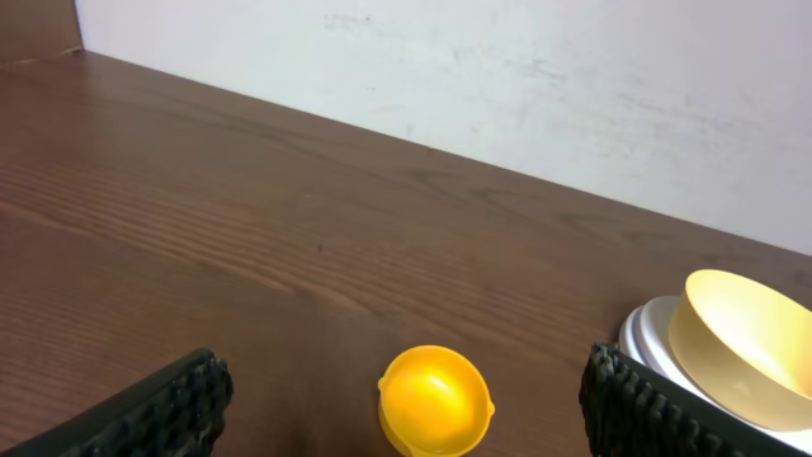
Q: in the gripper's own frame, how should the end effector translate to align with the bright yellow scoop at pixel (x=435, y=408)? No need to be exact.
17 mm right, 139 mm down
How far is the bowl at pixel (x=740, y=329) laterally from where the fingertips are? No need to be exact.
262 mm right
How far the fingers are from the white scale at pixel (x=643, y=330)? No need to be exact.
293 mm
